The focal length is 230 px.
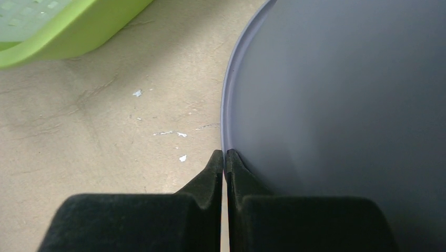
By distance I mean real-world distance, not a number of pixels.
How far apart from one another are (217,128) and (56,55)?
129mm

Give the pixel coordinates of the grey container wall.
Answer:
[341,95]

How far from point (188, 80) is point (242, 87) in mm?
65

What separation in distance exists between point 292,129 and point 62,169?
213 millimetres

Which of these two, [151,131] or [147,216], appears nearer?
[147,216]

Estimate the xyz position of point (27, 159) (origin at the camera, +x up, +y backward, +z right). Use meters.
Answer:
(-0.029, -0.213, -0.190)

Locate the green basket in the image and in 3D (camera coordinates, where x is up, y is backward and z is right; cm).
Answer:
(68,31), at (5.5, -12.7, -9.0)

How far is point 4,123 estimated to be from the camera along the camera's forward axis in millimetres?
210

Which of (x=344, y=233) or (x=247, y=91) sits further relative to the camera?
(x=247, y=91)

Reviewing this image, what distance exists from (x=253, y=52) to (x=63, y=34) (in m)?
0.115

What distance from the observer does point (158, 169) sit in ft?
0.688

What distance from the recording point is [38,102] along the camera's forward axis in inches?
8.17

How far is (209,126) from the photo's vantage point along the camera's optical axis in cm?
20.4

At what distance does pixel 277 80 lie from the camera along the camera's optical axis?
152mm

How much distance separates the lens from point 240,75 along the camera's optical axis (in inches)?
6.25

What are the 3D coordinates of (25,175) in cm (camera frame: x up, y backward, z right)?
(-4.5, -21.4, -19.3)

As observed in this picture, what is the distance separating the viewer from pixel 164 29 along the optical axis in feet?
0.648

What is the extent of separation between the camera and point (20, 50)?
12.2 cm
